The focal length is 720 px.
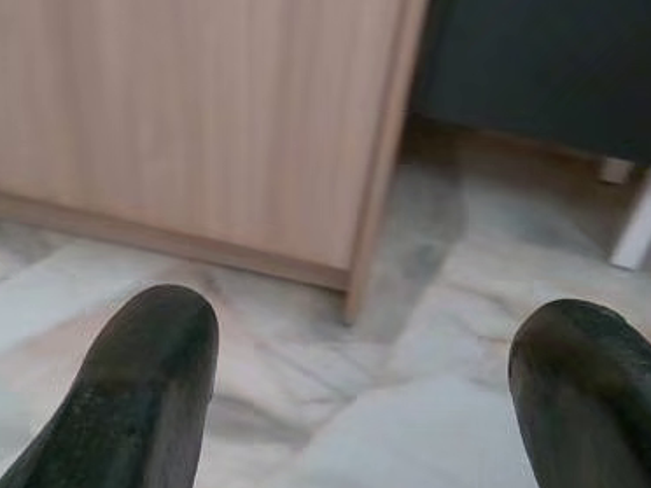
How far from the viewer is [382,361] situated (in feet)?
2.830

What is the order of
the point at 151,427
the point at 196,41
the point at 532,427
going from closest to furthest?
the point at 151,427 → the point at 532,427 → the point at 196,41

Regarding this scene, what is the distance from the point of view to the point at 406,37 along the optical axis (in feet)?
2.194

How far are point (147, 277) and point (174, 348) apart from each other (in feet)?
2.846

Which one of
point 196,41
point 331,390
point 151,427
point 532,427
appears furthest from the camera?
point 331,390

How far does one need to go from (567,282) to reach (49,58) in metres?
0.742

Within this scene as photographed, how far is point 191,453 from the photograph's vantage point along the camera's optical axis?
9.4 centimetres

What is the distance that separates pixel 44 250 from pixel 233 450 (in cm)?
40.0

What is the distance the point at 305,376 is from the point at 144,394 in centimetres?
77.0

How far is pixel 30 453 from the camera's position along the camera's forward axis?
0.063m

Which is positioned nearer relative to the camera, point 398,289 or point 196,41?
point 196,41

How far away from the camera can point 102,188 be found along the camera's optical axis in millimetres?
856

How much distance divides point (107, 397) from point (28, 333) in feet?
2.729

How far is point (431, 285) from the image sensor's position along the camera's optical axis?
0.982 meters

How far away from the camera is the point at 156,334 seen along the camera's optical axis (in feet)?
0.286

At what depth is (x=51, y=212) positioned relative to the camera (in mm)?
949

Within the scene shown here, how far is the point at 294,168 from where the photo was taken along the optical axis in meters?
0.781

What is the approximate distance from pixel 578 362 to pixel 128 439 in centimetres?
5.3

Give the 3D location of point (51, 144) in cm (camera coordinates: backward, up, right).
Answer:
(-83.1, 11.5, -31.8)

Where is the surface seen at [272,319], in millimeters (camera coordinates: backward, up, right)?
(-894, -98, -65)

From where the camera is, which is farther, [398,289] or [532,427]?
[398,289]

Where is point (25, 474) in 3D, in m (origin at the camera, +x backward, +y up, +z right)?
(-0.060, -0.020, -0.026)

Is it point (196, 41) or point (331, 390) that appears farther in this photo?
point (331, 390)
